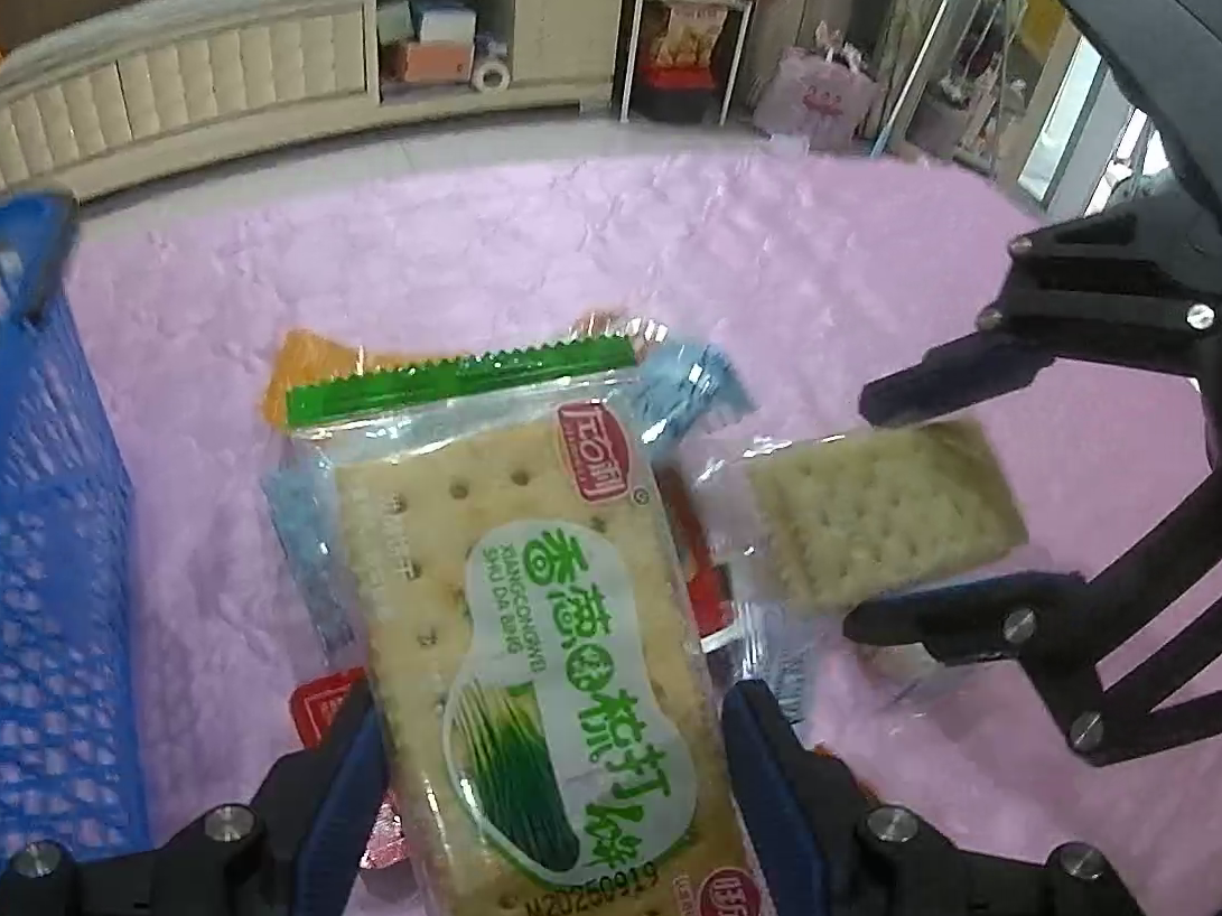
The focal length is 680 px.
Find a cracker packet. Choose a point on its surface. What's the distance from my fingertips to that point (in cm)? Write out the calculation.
Where the fingertips would meet: at (556, 685), depth: about 13.1 cm
Cracker packet: at (579, 852), depth: about 9.9 cm
Ahead = object depth - fingertip depth = 9.9 - 13.1 = -3.2 cm
Right of the fingertips: about 0.4 cm
Down from the fingertips: about 2.0 cm
Total distance = sqrt(ahead^2 + right^2 + down^2) = sqrt((-3.2)^2 + 0.4^2 + 2.0^2) = 3.8 cm
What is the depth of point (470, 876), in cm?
9.6
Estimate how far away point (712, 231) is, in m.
0.394
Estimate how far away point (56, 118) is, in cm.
98.1
